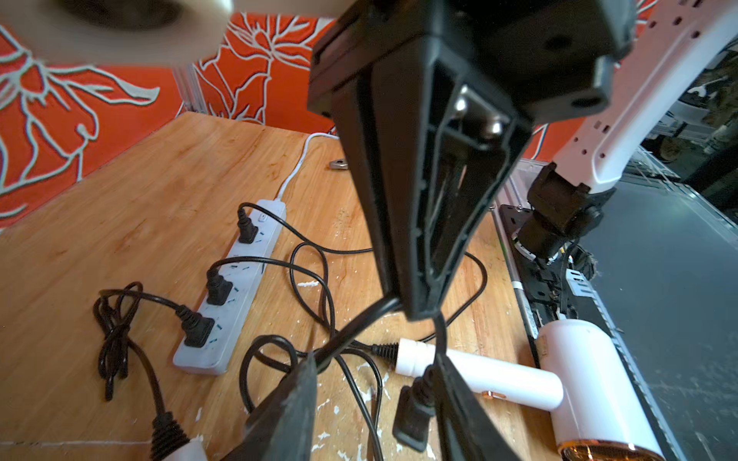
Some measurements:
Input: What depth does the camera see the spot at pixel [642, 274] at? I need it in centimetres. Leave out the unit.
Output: 42.9
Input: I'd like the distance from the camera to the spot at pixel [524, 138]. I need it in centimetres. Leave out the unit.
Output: 9.9
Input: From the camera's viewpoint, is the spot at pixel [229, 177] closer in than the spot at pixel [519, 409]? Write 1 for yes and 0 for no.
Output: 0
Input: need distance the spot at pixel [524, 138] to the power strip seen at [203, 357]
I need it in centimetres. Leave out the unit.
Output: 31.0
